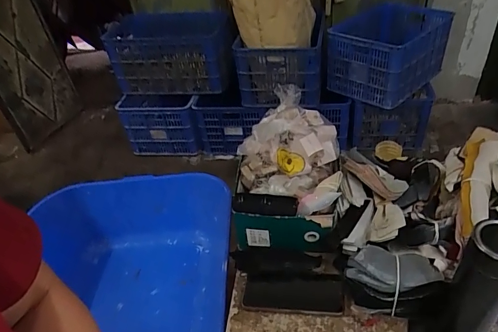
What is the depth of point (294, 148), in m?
0.705
